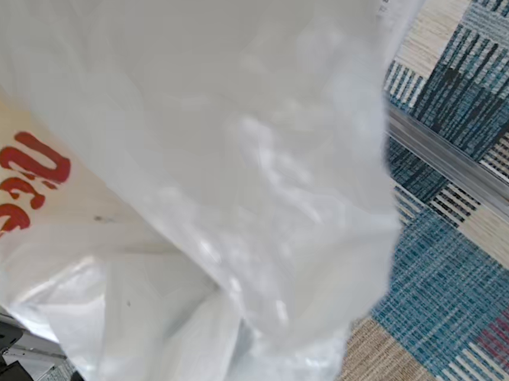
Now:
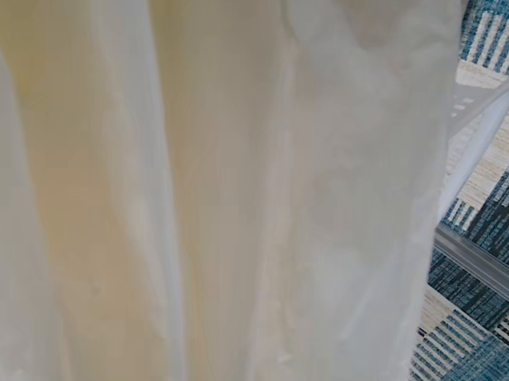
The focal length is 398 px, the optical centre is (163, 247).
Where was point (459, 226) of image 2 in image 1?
[406, 103]
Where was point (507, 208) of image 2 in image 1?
[455, 71]
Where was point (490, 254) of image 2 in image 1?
[432, 131]
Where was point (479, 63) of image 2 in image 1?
out of view
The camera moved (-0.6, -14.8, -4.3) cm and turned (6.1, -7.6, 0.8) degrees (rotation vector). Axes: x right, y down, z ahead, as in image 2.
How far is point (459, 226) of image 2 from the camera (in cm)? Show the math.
Same point in image 1: (406, 103)
Lens distortion: small, but non-square pixels can throw off triangulation
Depth ≈ 74.6 cm
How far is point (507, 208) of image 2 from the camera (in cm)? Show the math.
Same point in image 1: (455, 71)
Lens distortion: small, but non-square pixels can throw off triangulation
Depth ≈ 63.3 cm
